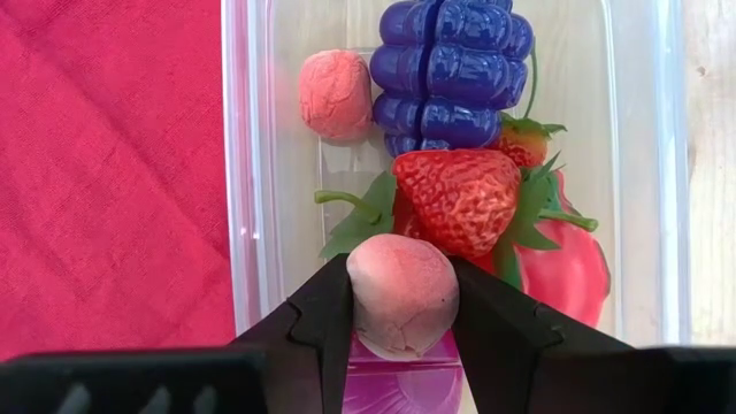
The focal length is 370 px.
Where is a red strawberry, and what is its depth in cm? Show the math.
Location: (458, 183)
Edges: (412, 203), (516, 203)
Apparent span = 516 - 412 = 104 px
Real span ≈ 2.7 cm
Depth = focal length * real span / apparent span = 370 * 2.7 / 104 = 9.6 cm
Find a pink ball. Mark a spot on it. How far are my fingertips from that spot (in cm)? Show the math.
Where the fingertips would meet: pixel (405, 275), depth ≈ 11.0 cm
Pink ball: pixel (399, 269), depth ≈ 8.5 cm
Ahead = object depth - fingertip depth = 8.5 - 11.0 = -2.5 cm
Right of the fingertips ≈ -0.4 cm
Down from the fingertips ≈ -0.6 cm
Distance = sqrt(ahead^2 + right^2 + down^2) = sqrt((-2.5)^2 + (-0.4)^2 + (-0.6)^2) = 2.6 cm
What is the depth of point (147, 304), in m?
0.135
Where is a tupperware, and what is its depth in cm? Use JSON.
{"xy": [610, 41], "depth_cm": 15.5}
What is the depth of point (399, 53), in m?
0.110
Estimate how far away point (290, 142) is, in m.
0.141
